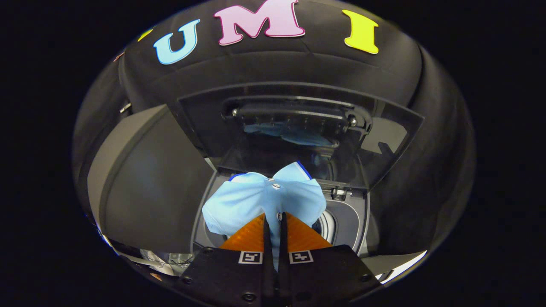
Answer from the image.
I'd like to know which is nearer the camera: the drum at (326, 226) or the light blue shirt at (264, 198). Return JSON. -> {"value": "light blue shirt"}
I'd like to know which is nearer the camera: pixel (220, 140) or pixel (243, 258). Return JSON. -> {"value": "pixel (243, 258)"}
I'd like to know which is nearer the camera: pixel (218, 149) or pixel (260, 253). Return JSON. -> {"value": "pixel (260, 253)"}
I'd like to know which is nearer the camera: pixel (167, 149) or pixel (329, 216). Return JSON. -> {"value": "pixel (167, 149)"}
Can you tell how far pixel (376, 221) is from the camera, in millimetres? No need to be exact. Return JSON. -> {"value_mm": 240}
